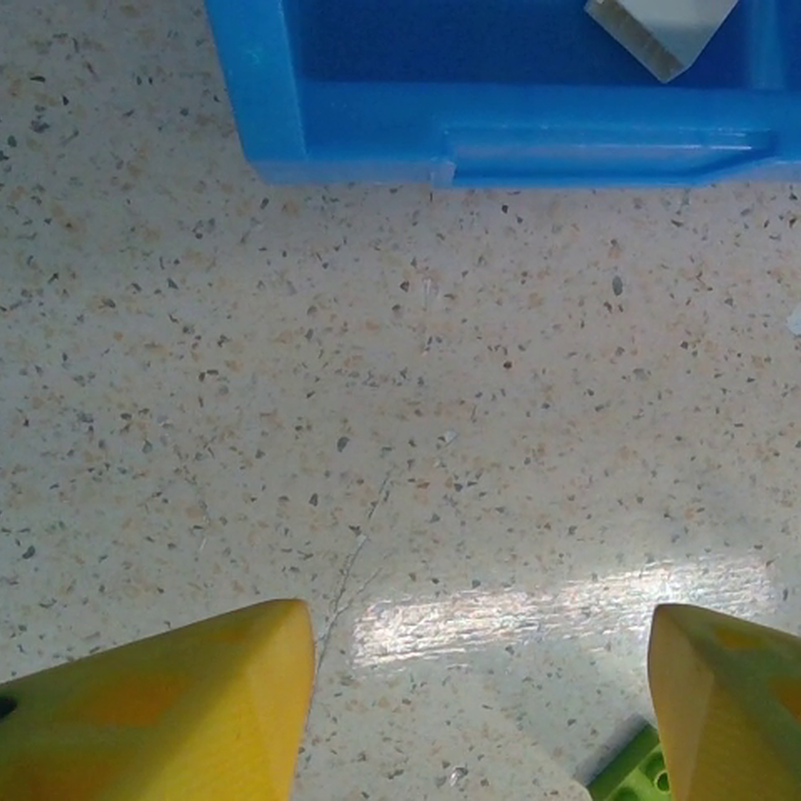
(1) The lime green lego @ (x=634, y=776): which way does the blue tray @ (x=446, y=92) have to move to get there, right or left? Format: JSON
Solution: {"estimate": "right"}
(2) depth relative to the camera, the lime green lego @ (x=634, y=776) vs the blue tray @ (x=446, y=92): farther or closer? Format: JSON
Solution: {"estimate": "farther"}
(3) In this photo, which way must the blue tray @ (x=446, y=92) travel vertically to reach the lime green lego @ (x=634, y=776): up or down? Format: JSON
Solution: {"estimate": "down"}
